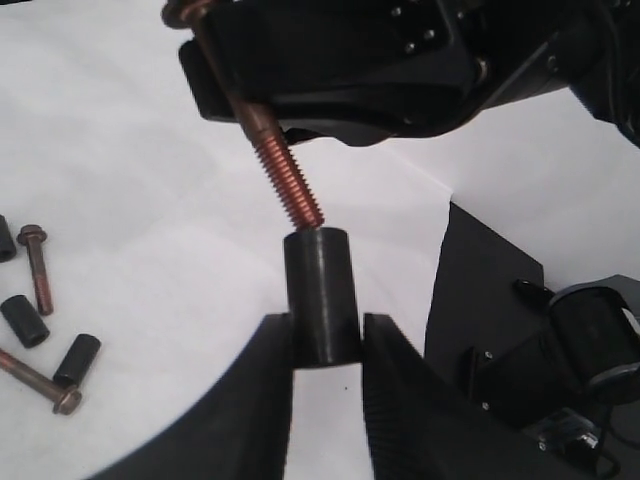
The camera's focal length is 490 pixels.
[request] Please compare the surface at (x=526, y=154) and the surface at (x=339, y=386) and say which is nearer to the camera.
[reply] the surface at (x=339, y=386)
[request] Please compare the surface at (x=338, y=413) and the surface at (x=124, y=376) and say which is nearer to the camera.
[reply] the surface at (x=124, y=376)
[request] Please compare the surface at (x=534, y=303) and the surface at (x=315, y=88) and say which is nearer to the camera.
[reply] the surface at (x=315, y=88)
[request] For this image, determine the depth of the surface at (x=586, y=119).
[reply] 67.6 cm
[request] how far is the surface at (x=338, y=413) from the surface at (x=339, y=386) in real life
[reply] 2.5 cm
